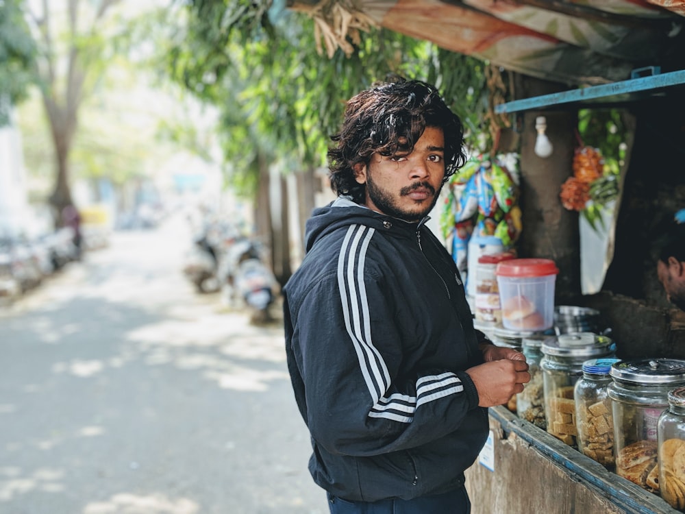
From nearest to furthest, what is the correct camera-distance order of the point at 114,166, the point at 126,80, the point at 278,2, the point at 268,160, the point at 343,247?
the point at 343,247 < the point at 278,2 < the point at 268,160 < the point at 126,80 < the point at 114,166

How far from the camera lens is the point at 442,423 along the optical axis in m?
1.75

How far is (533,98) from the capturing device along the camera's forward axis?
2.85 m

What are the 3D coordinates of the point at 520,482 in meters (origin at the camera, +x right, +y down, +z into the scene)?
(0.66, 0.84, 2.59)

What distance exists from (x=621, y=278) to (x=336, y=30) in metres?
1.80

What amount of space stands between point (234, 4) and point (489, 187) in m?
1.73

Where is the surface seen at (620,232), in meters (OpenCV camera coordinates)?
(1.37, -0.12, 3.44)

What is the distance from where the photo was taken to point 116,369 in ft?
25.5

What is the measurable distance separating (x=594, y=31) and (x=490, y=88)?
2.47ft

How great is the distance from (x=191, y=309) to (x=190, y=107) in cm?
374

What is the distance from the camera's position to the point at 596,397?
2338 millimetres

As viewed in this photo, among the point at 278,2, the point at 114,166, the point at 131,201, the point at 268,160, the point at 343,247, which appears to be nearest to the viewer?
the point at 343,247

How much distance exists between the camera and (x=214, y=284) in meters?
13.2

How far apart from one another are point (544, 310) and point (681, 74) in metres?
1.14

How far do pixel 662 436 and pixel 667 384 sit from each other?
17 centimetres

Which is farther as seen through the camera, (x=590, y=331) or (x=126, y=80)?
(x=126, y=80)

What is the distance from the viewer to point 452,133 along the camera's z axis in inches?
84.1

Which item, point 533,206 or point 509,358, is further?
point 533,206

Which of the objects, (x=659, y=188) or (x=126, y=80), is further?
(x=126, y=80)

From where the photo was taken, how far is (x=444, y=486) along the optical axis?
1.96m

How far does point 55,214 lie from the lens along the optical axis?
20.5m

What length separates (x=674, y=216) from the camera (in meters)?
3.04

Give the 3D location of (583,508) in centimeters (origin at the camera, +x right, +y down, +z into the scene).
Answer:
(76, 79, 218)
